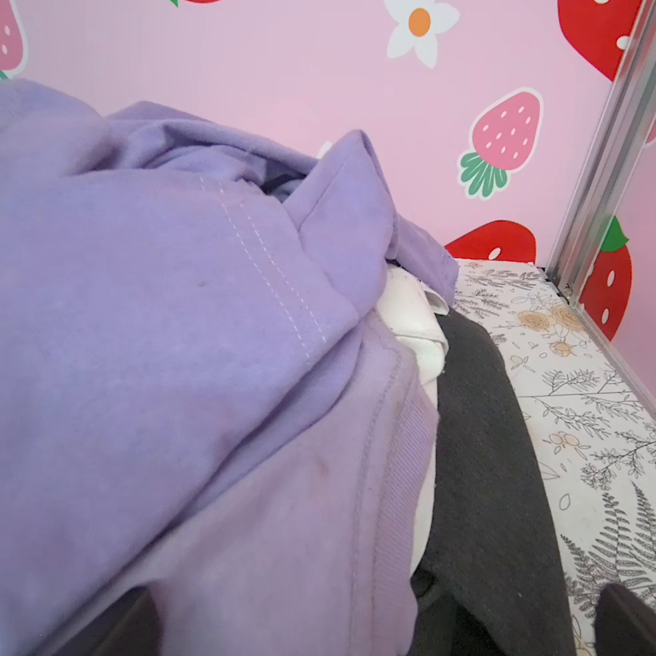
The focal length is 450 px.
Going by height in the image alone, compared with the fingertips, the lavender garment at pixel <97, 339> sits higher.
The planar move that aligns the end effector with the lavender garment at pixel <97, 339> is 68 mm left and 41 mm up.
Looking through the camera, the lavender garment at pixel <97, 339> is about 112 mm away.
